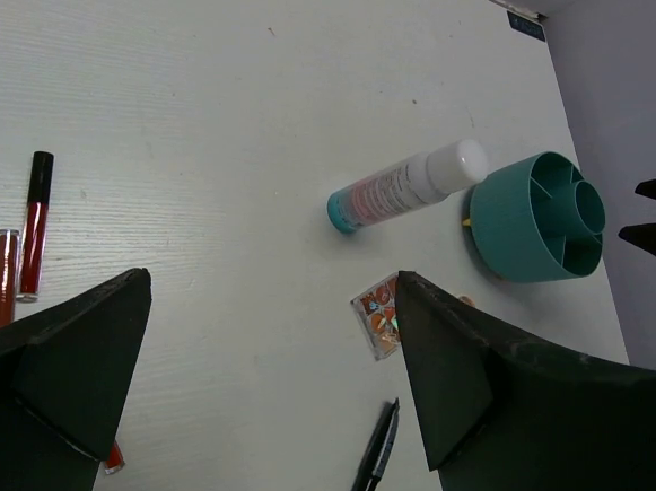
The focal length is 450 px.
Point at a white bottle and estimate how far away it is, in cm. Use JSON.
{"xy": [416, 183], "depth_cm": 34.6}
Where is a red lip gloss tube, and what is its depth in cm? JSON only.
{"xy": [42, 168], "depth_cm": 31.2}
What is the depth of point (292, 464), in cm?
37.0
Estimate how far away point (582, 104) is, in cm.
78.4
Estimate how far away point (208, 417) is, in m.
0.34
